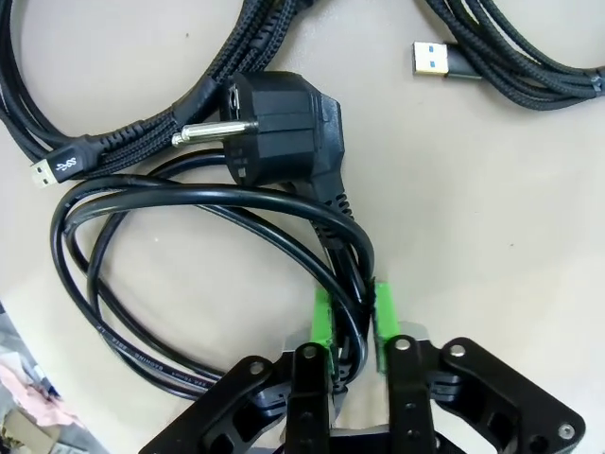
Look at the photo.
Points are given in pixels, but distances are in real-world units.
The distance from the spot at x=389, y=124 to the spot at x=101, y=424 is 333 mm.
Between the spot at x=517, y=389 and the spot at x=36, y=147, the object deeper in the scene is the spot at x=36, y=147.
The camera sees the spot at x=36, y=401 at a depth of 1487 mm.
Along the camera's viewing axis, the spot at x=55, y=189 is 146 mm out.
Relative to the camera, the spot at x=389, y=124 sits at a depth of 125 mm.
Depth comparison of the spot at x=455, y=31 and the spot at x=101, y=424: the farther is the spot at x=101, y=424.
